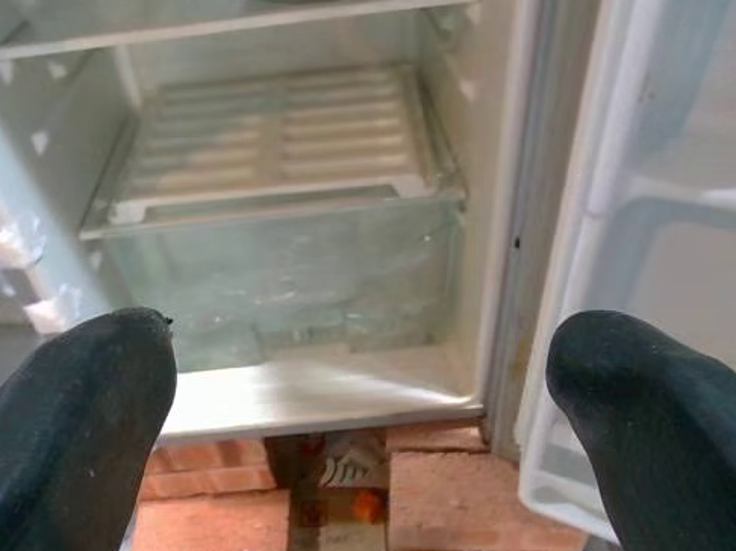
Query: Looking at this photo, what's the depth of the spot at (414,58)? (Unit: mm)
Result: About 749 mm.
Query: Is the distance from the camera to the spot at (494,109) smaller than the distance from the camera to the spot at (370,471)?
Result: Yes.
Query: need distance the spot at (594,421) to the spot at (524,265)
(Unit: mm)
Result: About 416 mm.
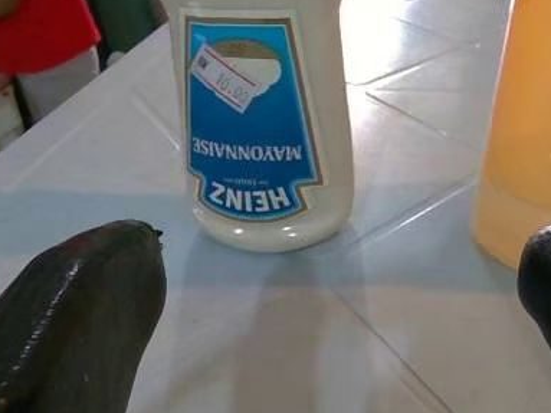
Query: Looking at this photo, what's the depth of the spot at (193,3)? (Unit: mm)
Result: About 167 mm.
Query: Is the distance from the camera to the spot at (314,88) smaller than the distance from the camera to the spot at (143,128)?
Result: Yes.
Query: need distance the spot at (199,367) to the spot at (314,88)
(Unit: mm)
Result: About 90 mm.
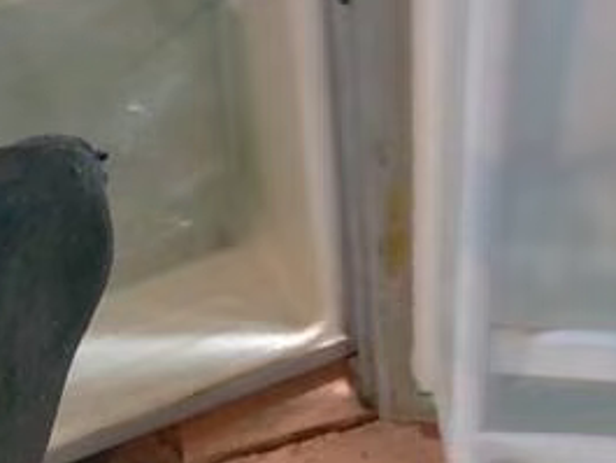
Query: Looking at this photo, what's the depth of the spot at (291,66)? (Unit: mm)
Result: About 429 mm.
Query: Is the distance from the camera to the spot at (566,15) smaller than the distance from the camera to the spot at (331,8)?
Result: Yes.
Query: need distance the spot at (240,19) to the spot at (331,8)
(Unit: mm)
Result: About 119 mm.
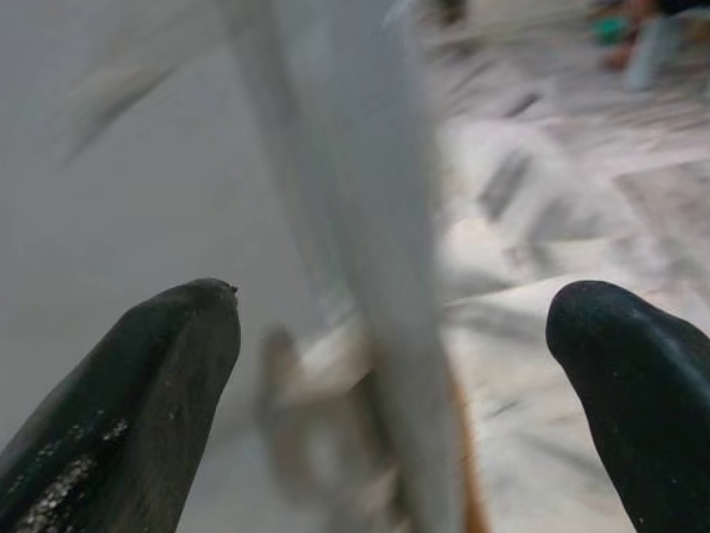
Query: Looking at this photo, what's the depth of the spot at (638,453)? (Unit: mm)
Result: About 73 mm.
Query: Is the distance from the camera to the spot at (226,36) smaller than the distance from the camera to the spot at (525,250)?
Result: Yes.
Query: need distance the spot at (276,202) to the spot at (638,453)
(Unit: mm)
Result: About 116 mm.
